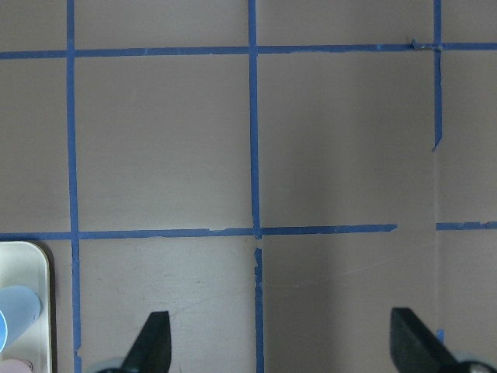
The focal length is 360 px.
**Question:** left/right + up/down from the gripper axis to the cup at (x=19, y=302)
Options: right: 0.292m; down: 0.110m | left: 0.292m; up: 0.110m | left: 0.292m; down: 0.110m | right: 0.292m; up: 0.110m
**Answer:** left: 0.292m; down: 0.110m

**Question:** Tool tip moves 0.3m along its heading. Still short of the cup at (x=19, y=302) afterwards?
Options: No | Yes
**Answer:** No

